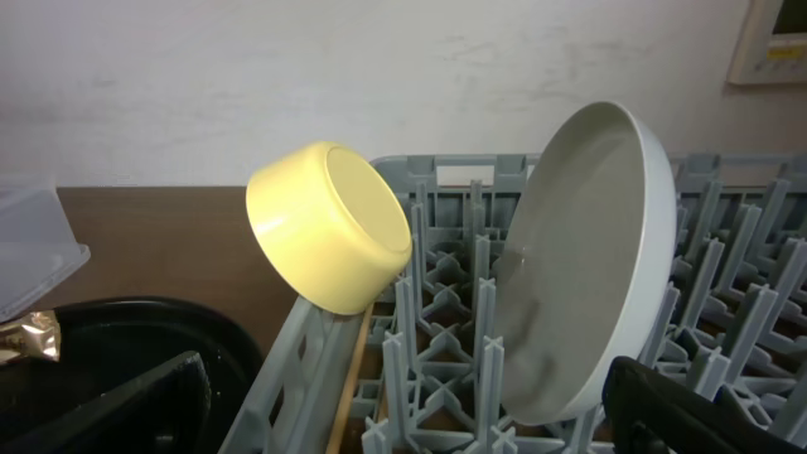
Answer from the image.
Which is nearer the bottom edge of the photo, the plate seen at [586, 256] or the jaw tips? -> The jaw tips are closer to the bottom edge than the plate seen at [586, 256].
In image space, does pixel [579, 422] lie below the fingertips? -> Yes.
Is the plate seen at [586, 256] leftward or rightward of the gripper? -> To bring the tool in line with the plate seen at [586, 256], nudge it right.
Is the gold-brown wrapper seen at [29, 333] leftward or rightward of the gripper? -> To bring the tool in line with the gold-brown wrapper seen at [29, 333], nudge it left.
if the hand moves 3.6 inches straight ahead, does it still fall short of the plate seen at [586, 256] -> yes
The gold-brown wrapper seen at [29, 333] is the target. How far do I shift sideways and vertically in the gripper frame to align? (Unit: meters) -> Aligning the claw with the gold-brown wrapper seen at [29, 333] in the gripper's own frame takes 0.307 meters to the left and 0.149 meters down.
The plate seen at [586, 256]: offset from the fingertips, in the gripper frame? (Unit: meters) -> The fingertips will meet the plate seen at [586, 256] after a gripper-frame move of 0.109 meters to the right, 0.045 meters down and 0.140 meters forward.
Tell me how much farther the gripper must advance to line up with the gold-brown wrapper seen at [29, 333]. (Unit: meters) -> For the fingertips to be even with the gold-brown wrapper seen at [29, 333], the arm must advance 0.194 meters.
